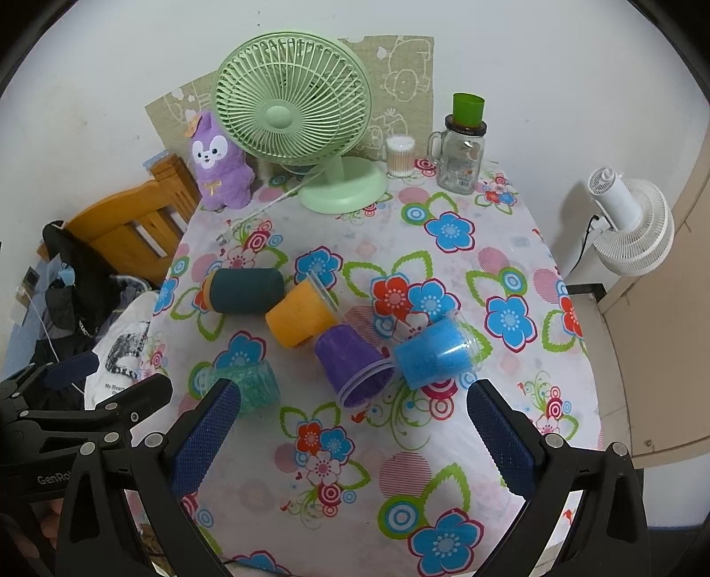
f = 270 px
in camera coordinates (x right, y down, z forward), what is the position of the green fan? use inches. (-2.8, -8.8, 10.5)
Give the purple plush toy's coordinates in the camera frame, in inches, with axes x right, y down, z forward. (-10.1, -10.7, 17.0)
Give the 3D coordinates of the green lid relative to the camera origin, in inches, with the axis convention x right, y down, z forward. (7.1, -11.8, 12.6)
